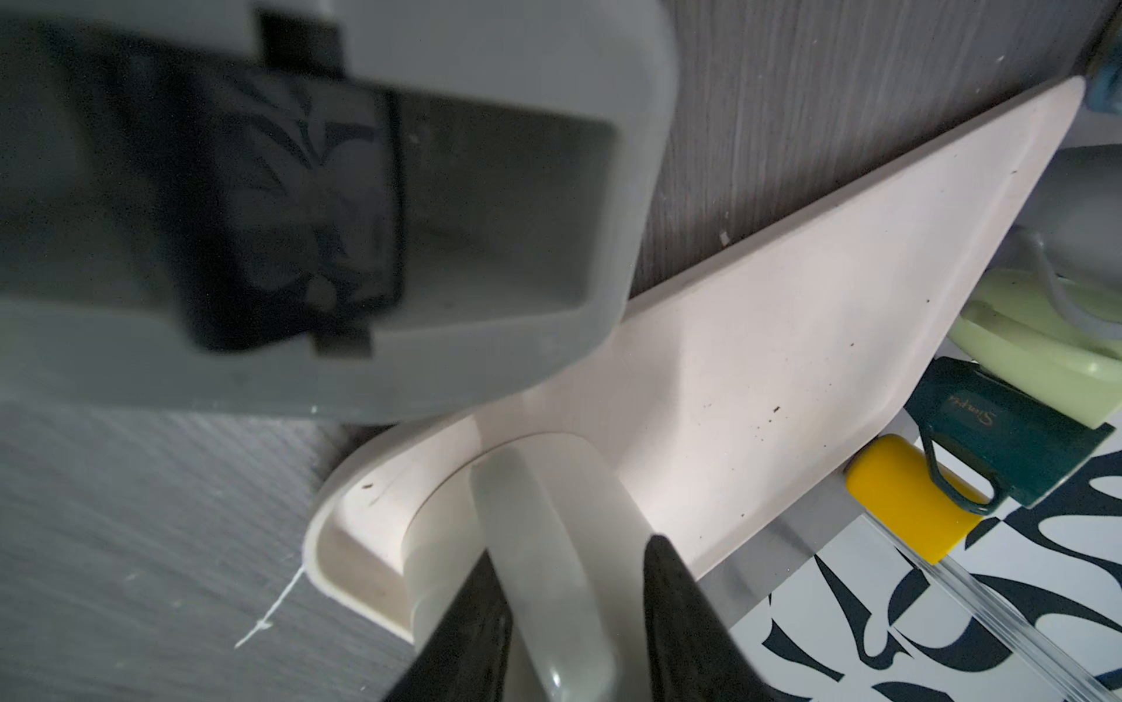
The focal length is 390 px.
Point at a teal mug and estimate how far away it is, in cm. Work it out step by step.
Pixel: (1022, 444)
Edges: (967, 511), (1020, 392)
Span in the image = sqrt((1020 - 967)**2 + (511 - 392)**2) = 130 px
Physical span ~ 10.7 cm
Depth = focal length * physical span / span in the image = 390 * 10.7 / 130 = 32.1 cm
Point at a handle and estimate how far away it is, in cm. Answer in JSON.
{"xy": [941, 481], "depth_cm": 36.9}
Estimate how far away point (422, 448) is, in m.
0.12
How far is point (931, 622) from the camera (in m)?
0.64
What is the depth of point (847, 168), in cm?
14.8
